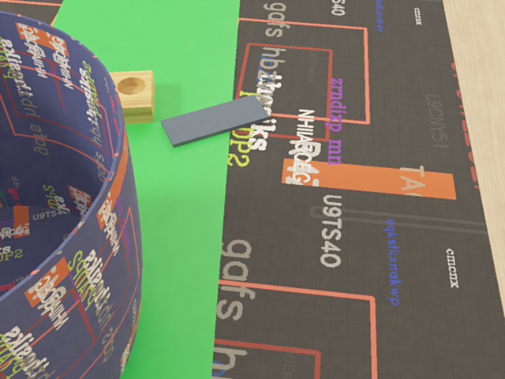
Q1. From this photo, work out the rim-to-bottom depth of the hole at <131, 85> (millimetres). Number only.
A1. 10

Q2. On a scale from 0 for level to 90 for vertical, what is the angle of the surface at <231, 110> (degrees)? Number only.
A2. 0

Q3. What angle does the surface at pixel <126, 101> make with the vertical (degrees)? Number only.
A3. 90

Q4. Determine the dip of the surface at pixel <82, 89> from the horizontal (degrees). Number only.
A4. 89

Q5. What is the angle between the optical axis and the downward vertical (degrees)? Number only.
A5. 41

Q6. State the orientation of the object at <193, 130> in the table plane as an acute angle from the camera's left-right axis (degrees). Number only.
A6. 24

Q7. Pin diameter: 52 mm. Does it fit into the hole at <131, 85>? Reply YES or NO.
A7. NO.

